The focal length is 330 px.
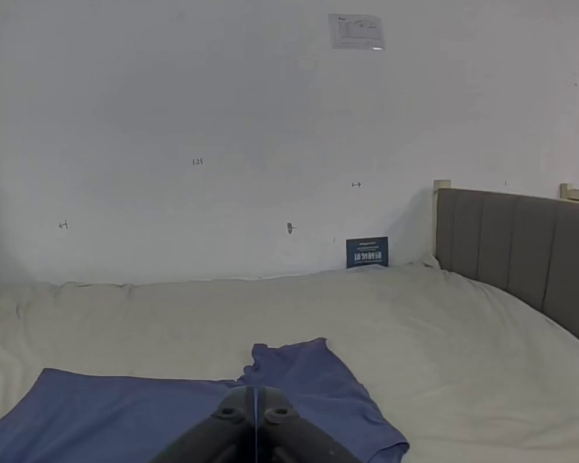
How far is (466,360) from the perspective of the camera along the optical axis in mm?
552

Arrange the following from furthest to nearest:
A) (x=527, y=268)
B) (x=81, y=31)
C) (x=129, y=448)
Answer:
(x=81, y=31) → (x=527, y=268) → (x=129, y=448)

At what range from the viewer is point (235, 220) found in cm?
126.7

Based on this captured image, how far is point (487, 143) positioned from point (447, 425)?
129.7 centimetres

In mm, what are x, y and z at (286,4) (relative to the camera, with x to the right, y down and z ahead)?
(3, -925, 1151)

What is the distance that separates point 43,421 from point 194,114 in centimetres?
112.4

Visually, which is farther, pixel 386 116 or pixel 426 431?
pixel 386 116

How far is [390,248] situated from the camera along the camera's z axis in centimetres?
132.6

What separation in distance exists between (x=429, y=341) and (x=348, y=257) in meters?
0.68

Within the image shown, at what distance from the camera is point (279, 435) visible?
0.07 meters

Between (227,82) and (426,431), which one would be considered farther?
(227,82)

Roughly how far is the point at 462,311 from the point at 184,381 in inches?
26.61

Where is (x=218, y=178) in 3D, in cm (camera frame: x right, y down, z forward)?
(-27.1, -20.4, 124.0)

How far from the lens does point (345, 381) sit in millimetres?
530

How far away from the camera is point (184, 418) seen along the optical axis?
453 mm

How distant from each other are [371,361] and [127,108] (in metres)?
1.24

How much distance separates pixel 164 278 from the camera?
1.28 metres

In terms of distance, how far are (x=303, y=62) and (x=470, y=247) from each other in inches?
35.77

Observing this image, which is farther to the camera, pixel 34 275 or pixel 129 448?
pixel 34 275

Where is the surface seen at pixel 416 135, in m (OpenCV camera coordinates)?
(0.527, -0.394, 1.270)

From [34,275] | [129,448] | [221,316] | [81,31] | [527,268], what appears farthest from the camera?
[34,275]

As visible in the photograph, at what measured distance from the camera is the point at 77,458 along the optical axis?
33.2cm

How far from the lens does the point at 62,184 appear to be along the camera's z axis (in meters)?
1.19
